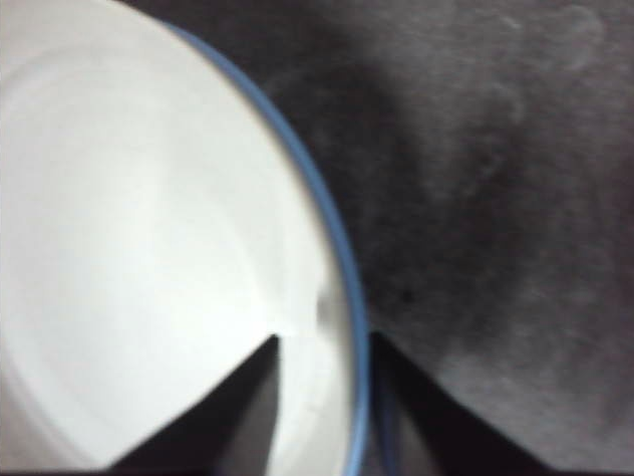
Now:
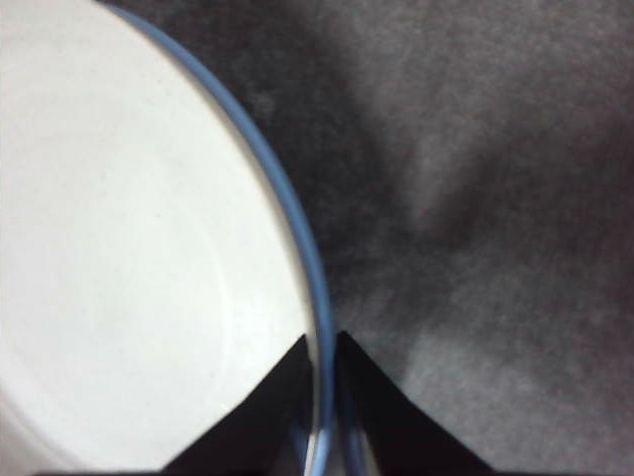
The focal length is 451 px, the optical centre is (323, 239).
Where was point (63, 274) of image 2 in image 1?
out of view
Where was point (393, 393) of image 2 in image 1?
on the gripper
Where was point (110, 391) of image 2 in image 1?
out of view
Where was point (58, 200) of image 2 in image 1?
out of view
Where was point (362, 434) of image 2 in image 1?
on the gripper
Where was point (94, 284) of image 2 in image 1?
out of view
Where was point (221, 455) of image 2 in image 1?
on the gripper
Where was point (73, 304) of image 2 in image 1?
out of view
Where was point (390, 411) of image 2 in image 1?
on the gripper
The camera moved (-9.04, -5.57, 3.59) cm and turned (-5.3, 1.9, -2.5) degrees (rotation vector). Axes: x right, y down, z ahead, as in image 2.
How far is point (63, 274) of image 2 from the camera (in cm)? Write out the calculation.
Same point in image 1: out of view, so can't triangulate
Depth ≈ 17.1 cm
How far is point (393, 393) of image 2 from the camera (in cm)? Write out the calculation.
Same point in image 1: it moves with the camera, so can't triangulate
Depth ≈ 8.9 cm
